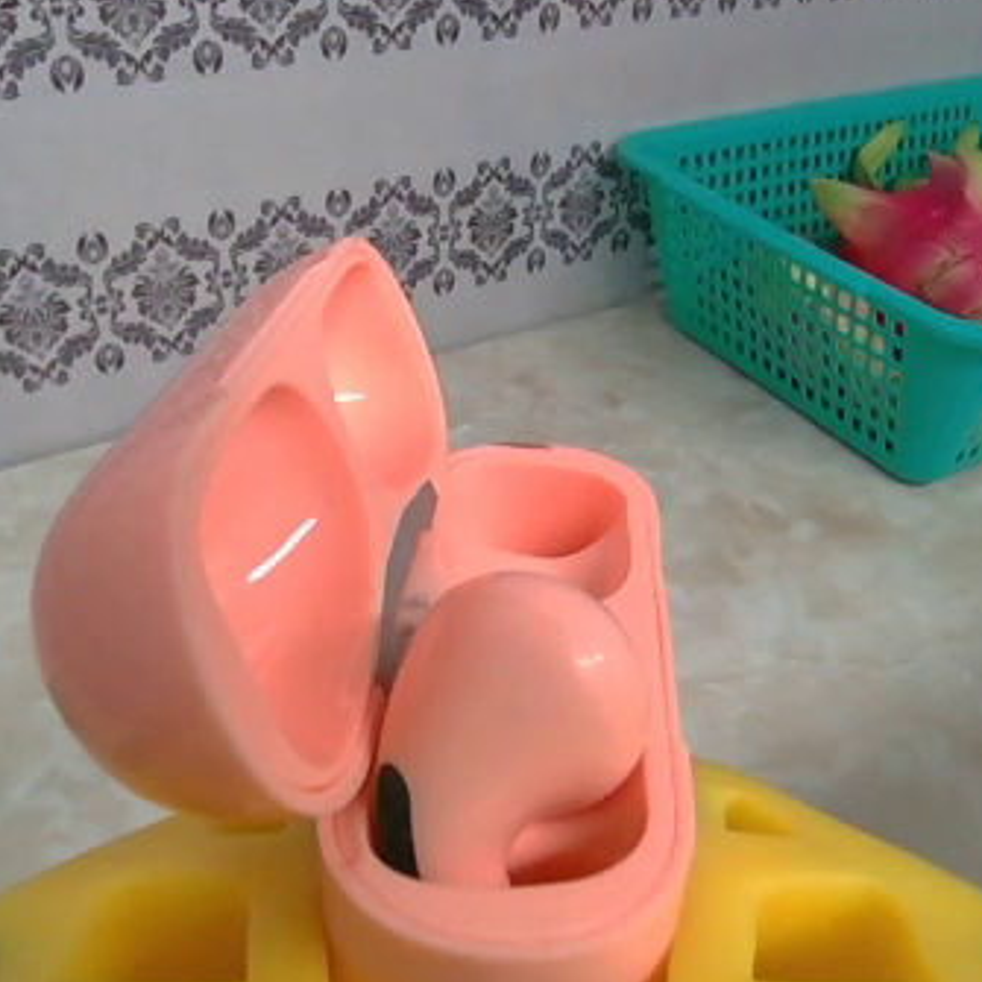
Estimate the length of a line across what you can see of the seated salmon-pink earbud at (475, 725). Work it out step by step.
True span ≈ 1.4 cm
Edges: (387, 706), (638, 762)
Span in the image = √((638 - 387)² + (762 - 706)²) = 257 px
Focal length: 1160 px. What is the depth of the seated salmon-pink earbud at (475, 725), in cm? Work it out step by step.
Depth = focal length × true span / span in the image = 1160 × 1.4 / 257 = 6.3 cm
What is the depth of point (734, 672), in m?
0.441
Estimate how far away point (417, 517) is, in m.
0.090
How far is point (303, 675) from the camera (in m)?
0.066
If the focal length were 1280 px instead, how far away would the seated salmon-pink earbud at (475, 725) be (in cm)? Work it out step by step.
Depth = focal length × true span / span in the image = 1280 × 1.4 / 257 = 7.0 cm
